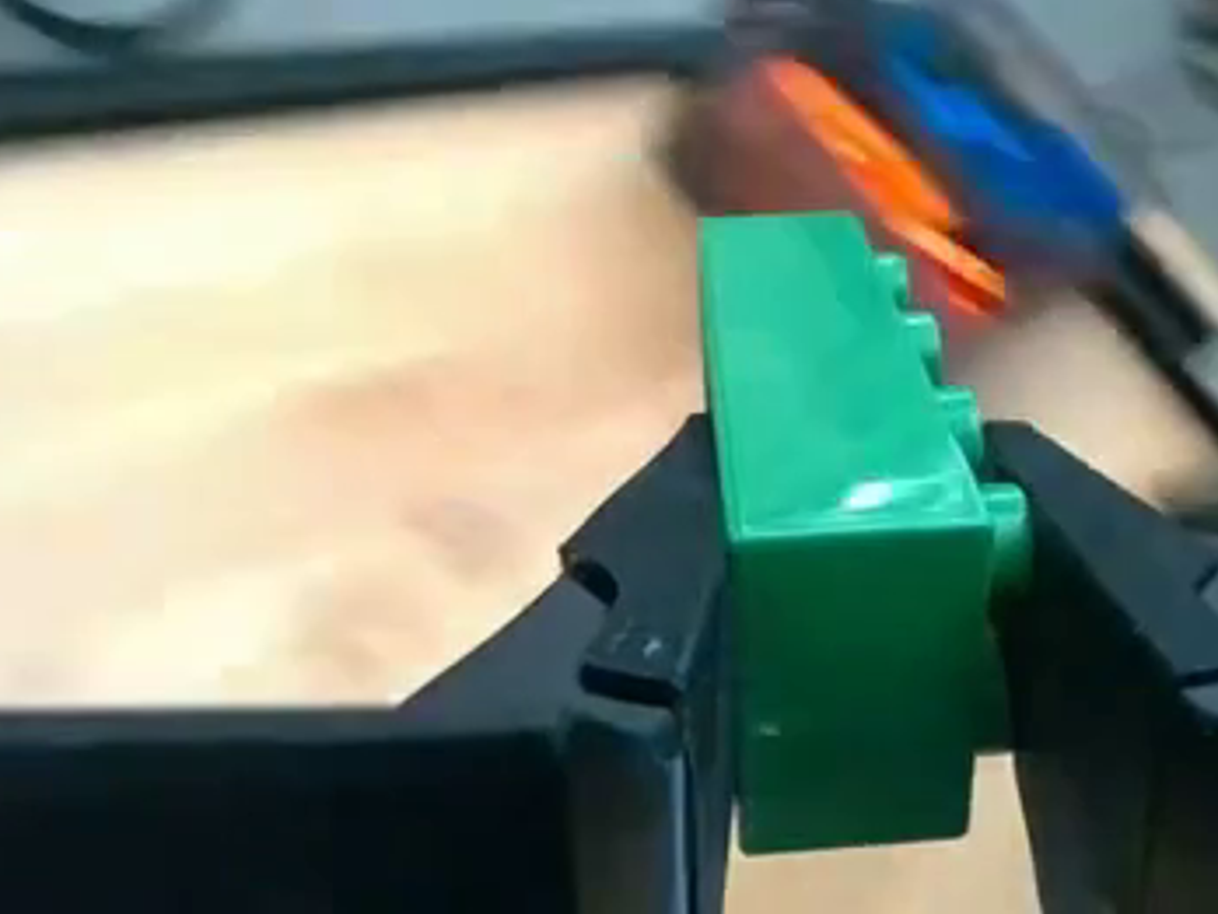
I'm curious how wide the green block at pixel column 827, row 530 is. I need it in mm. 20 millimeters
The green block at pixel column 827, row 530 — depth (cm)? 8.2 centimeters
